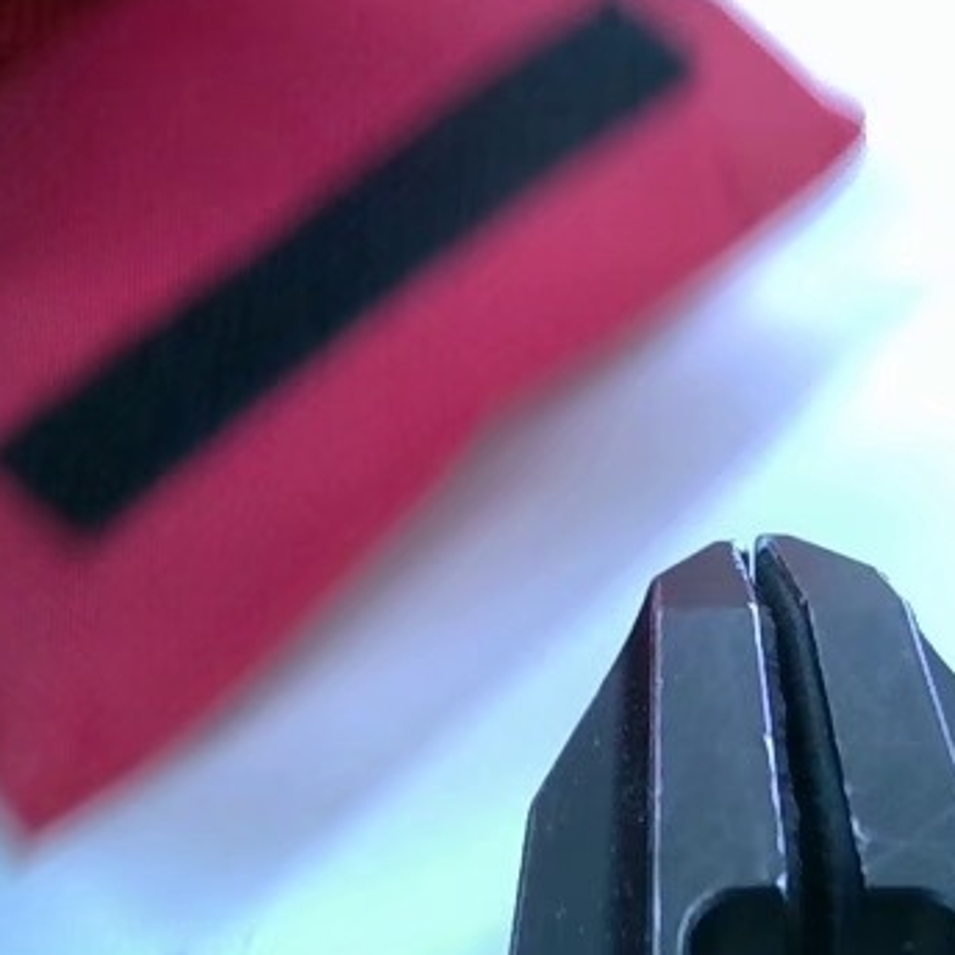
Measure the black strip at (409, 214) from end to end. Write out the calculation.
Real span: about 12.0 cm
Edge pixels: (36, 496), (652, 31)
Span in the image = sqrt((652 - 36)^2 + (496 - 31)^2) = 772 px
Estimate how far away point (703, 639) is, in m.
0.073
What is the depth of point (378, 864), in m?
0.130
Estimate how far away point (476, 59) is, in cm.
17.4
